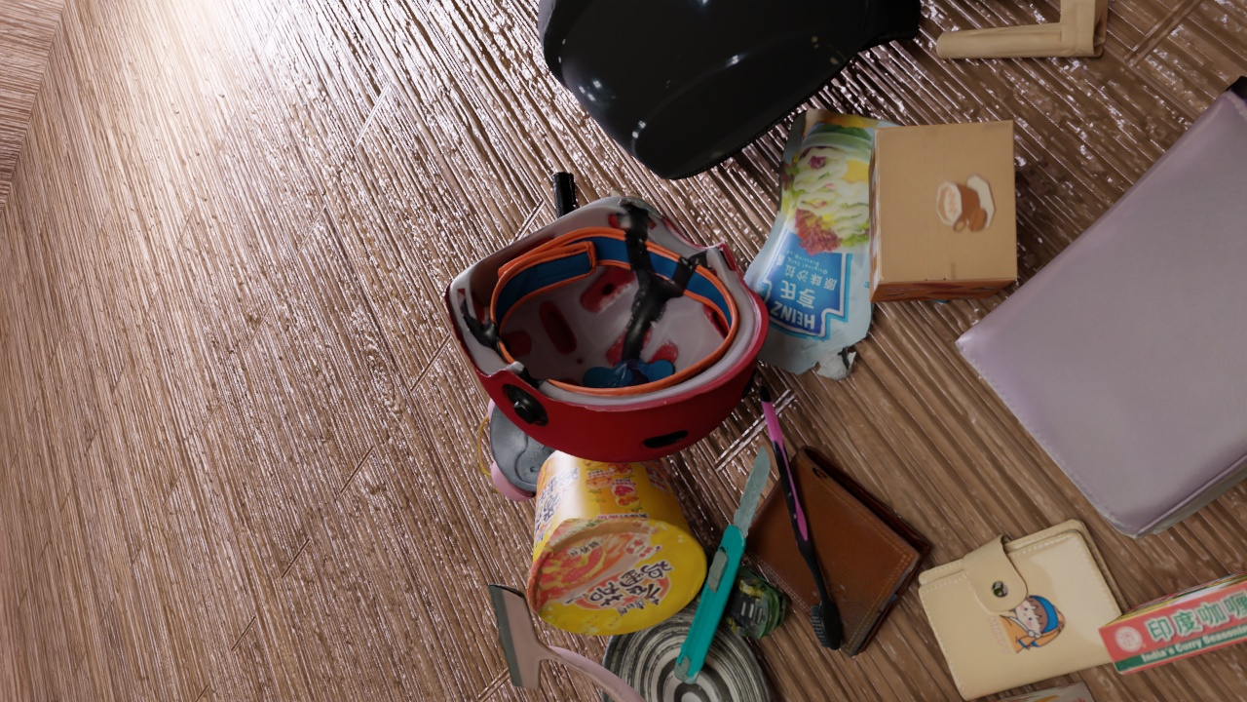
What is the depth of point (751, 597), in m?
0.67
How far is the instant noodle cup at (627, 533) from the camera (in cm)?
71.2
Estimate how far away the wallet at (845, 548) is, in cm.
64.1
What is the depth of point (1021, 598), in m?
0.54
